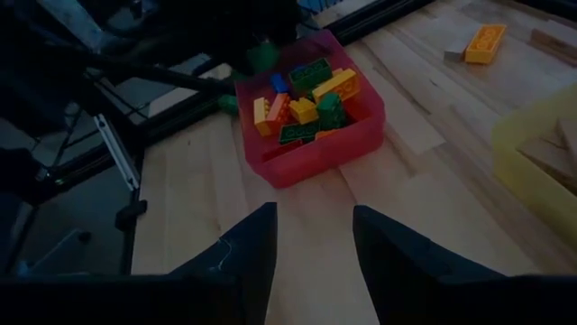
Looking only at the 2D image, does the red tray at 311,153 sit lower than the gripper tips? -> no
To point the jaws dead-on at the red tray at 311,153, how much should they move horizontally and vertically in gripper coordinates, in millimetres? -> 15 mm to the right / 64 mm down
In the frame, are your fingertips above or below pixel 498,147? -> below
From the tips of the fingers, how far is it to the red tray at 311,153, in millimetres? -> roughly 267 mm
